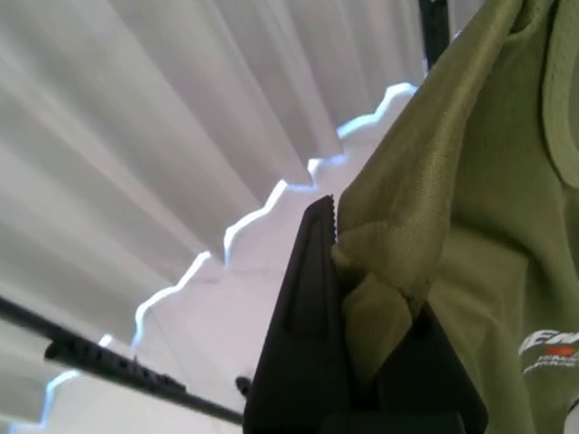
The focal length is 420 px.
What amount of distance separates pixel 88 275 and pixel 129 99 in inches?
21.97

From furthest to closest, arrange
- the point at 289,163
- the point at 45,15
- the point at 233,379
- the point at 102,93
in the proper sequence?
1. the point at 289,163
2. the point at 233,379
3. the point at 102,93
4. the point at 45,15

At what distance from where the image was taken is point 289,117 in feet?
4.38

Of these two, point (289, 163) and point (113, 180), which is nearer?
point (113, 180)

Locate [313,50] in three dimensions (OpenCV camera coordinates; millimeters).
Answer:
(76, -514, 1271)

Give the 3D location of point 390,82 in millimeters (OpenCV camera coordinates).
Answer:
(385, -515, 1564)

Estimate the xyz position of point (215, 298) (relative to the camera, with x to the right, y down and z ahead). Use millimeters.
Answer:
(-245, 273, 1385)

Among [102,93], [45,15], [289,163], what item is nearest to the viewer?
[45,15]

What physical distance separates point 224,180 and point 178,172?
164 millimetres

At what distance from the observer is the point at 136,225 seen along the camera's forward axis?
1.27m

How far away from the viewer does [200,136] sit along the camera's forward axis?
1223 millimetres

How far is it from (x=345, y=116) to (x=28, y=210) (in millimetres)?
1048

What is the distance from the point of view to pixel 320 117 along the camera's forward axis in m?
1.39

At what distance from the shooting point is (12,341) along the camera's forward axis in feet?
4.05

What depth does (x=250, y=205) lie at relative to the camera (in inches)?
58.57

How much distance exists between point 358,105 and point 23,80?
40.84 inches

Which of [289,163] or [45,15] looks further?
[289,163]

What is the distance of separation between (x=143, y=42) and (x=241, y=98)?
0.31 metres

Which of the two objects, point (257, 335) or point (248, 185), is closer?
point (257, 335)

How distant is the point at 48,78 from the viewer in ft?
3.08

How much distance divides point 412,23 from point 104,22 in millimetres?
1000

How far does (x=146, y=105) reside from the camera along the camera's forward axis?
1.09 metres

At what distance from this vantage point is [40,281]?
45.30 inches
